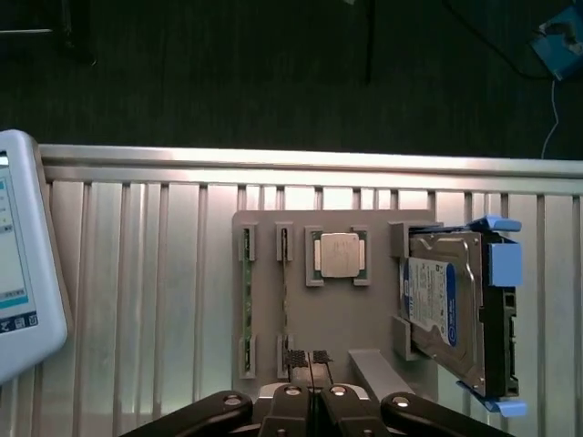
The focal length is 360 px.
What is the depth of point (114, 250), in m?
0.363
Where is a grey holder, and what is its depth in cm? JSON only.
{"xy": [360, 319], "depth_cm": 36.1}
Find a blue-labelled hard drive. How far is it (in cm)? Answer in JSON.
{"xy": [442, 305], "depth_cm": 26.6}
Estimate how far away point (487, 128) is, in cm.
125.4
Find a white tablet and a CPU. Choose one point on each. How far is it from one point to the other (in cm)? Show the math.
White tablet: at (23, 264), depth: about 32.3 cm
CPU: at (339, 254), depth: about 35.0 cm
Gap in the image plane: about 29.1 cm
Depth gap = 35.0 - 32.3 = 2.7 cm
Straight-line distance = sqrt(gap in the image plane^2 + depth gap^2) = sqrt(29.1^2 + 2.7^2) = 29.2 cm
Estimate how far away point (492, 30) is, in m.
1.289
